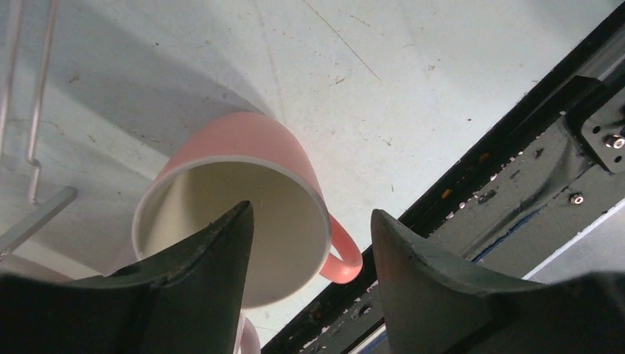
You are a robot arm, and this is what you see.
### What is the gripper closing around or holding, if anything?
The rim of a mug

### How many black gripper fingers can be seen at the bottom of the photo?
There are two black gripper fingers.

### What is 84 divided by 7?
84 divided by 7 is 12.

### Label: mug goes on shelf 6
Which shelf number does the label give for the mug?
The label says shelf 6.

### please estimate depth for the handle at pixel (345, 254)
No need to be exact.
18 centimeters.

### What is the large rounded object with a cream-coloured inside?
It is a pink mug lying on its side.

### What distance separates the spot at (563, 76) from the camera? No need to be exact.
24 centimeters.

### The spot at (320, 208) is how far from the camera? No need to be exact.
13 centimeters.

### What's the camera depth reading for the pink cup at pixel (243, 158)? No need to be exact.
12 centimeters.

